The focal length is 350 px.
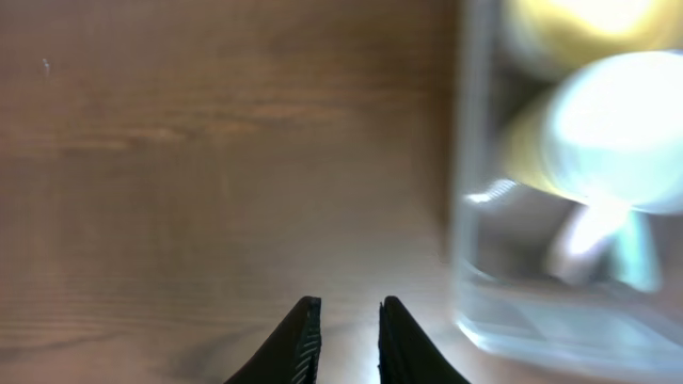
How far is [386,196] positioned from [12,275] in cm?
37.8

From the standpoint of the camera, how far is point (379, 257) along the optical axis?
0.992 ft

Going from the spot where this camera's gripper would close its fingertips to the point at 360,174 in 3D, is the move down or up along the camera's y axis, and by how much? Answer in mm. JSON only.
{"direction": "up", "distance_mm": 50}

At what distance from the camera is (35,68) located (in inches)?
13.57

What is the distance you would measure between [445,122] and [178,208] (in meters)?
0.26

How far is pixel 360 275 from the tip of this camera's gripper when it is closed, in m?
0.21

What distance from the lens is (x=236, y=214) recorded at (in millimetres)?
318

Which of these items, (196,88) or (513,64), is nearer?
(513,64)

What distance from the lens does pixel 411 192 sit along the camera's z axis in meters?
0.30

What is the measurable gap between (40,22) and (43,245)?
0.733 ft

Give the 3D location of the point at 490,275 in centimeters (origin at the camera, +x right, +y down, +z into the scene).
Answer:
(12.4, 7.0, 29.2)

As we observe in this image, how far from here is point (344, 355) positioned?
0.30 m

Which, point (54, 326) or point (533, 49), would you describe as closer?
point (533, 49)

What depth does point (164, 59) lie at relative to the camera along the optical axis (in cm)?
32.9

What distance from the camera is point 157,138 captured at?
32.8 cm

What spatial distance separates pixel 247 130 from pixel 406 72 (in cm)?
15.2

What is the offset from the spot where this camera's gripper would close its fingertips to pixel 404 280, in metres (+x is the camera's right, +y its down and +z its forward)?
(0.054, 0.042, 0.204)

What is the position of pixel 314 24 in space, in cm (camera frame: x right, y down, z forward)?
(-2.7, -15.3, 31.3)

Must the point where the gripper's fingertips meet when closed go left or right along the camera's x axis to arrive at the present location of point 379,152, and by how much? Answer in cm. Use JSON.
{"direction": "right", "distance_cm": 3.2}

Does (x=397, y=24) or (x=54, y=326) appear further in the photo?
(x=54, y=326)

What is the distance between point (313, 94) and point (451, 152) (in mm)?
133

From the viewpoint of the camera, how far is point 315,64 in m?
0.31

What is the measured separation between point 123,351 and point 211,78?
27.3cm

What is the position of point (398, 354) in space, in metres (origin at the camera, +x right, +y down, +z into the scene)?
(0.011, 0.031, 0.066)

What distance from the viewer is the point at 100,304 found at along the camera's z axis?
13.02 inches
